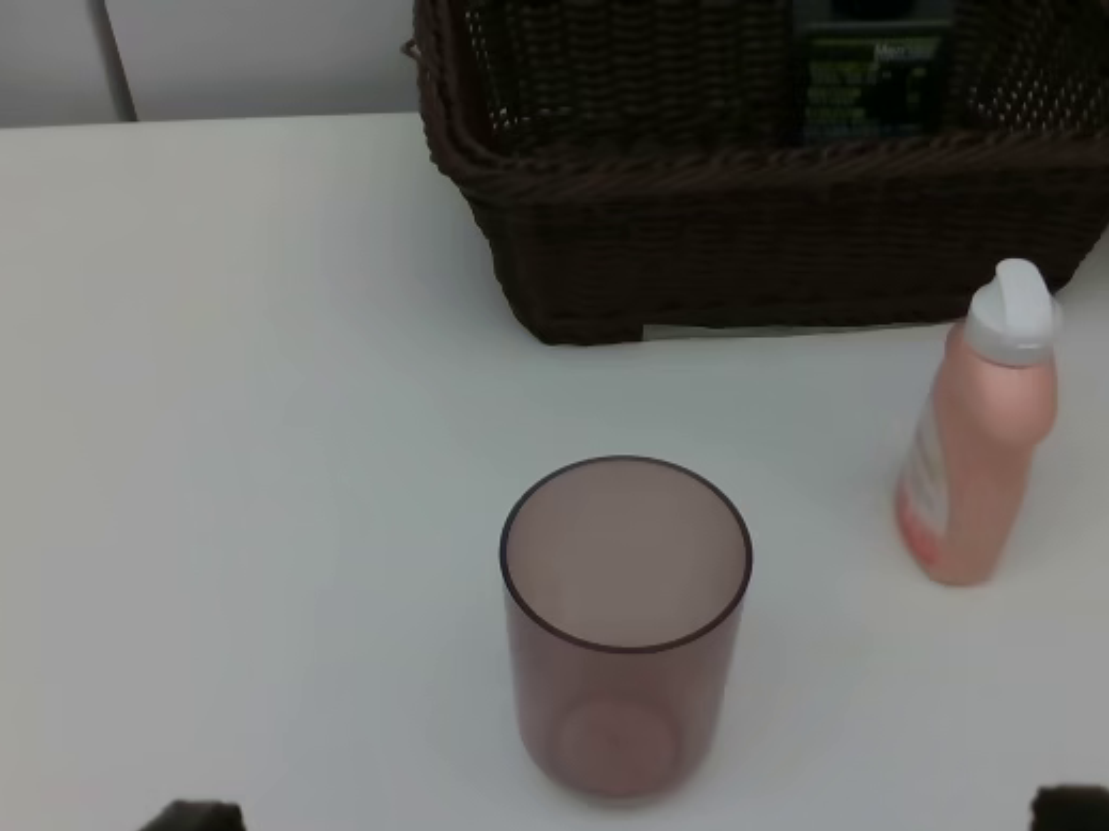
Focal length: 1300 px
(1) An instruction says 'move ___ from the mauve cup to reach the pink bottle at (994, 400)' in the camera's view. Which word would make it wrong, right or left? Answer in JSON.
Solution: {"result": "left"}
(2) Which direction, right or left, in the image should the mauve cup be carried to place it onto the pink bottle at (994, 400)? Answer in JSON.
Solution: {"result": "right"}
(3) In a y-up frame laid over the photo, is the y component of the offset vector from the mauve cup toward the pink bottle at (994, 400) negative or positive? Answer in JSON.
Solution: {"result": "positive"}
